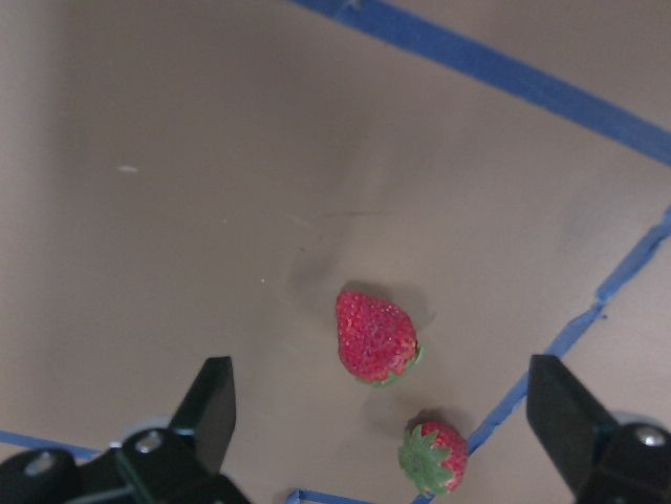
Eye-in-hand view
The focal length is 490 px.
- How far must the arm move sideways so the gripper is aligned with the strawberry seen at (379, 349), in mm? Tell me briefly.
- Close to 1 millimetre right.
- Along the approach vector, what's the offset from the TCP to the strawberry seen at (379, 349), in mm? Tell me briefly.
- Around 19 millimetres forward.
